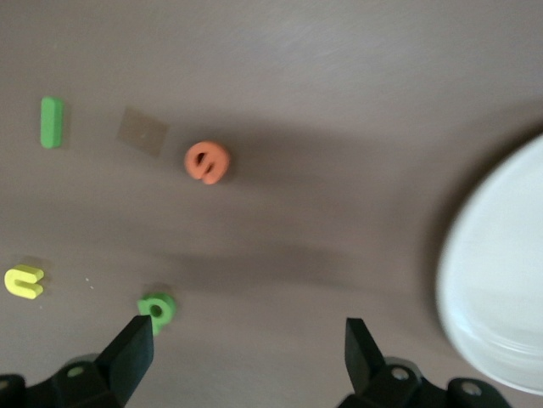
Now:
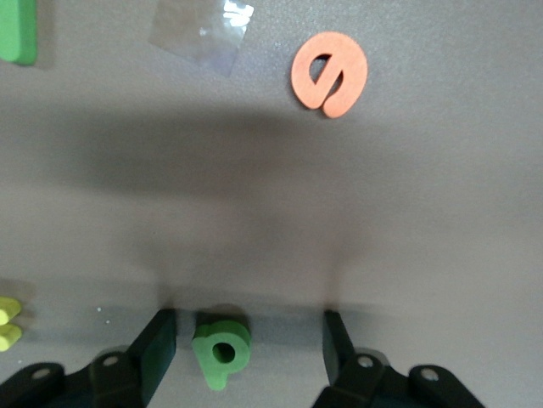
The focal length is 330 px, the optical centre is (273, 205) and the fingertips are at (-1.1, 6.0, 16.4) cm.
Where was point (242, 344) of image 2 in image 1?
[166, 306]
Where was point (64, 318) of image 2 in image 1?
[68, 283]
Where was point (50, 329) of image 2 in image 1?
[59, 288]
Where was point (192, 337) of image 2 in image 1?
[139, 300]
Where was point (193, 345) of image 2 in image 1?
[138, 304]
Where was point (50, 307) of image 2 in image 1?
[60, 275]
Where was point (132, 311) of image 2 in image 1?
[106, 282]
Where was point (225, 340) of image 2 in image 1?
[156, 303]
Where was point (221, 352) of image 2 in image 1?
[155, 310]
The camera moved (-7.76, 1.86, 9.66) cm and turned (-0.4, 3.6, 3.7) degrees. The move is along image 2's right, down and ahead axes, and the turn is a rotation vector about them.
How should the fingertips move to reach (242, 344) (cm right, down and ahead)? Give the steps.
In image 1: (166, 306)
Lens distortion: small
With the camera's turn undone = (166, 306) rotated by (0.4, -3.6, -3.7) degrees = (150, 313)
Shift in x = 150 - 242 = -92 px
Pixels from centre = 150 - 273 = -123 px
Depth = (focal length * move right - pixels from centre * move ahead) / shift = (330 * (-7.76) - (-123) * 9.66) / (-92) = (-2560.8 - (-1188.18)) / (-92) = -1372.62 / (-92) = 14.9 cm
Right of the camera = (x - centre x) * depth / focal length = (242 - 273) * 14.9 / 330 = -1.4 cm
Down from the camera = (y - centre y) * depth / focal length = (344 - 205) * 14.9 / 330 = 6.3 cm
Offset = (right, down, depth) - fingertips = (-1.4, 6.3, 14.9) - (-1.1, 6.0, 16.4) = (-0.3, 0.3, -1.5) cm
If I closed now, would that point be between the fingertips? yes
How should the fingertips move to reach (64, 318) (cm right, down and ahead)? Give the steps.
In image 1: (68, 283)
Lens distortion: small, but the shift is too small to rely on once the turn is undone
Estimated depth ~ 14.8 cm
Right of the camera = (x - centre x) * depth / focal length = (64 - 273) * 14.8 / 330 = -9.4 cm
Down from the camera = (y - centre y) * depth / focal length = (318 - 205) * 14.8 / 330 = 5.1 cm
Offset = (right, down, depth) - fingertips = (-9.4, 5.1, 14.8) - (-1.1, 6.0, 16.4) = (-8.3, -0.9, -1.6) cm
If I closed now, would that point be between the fingertips? no
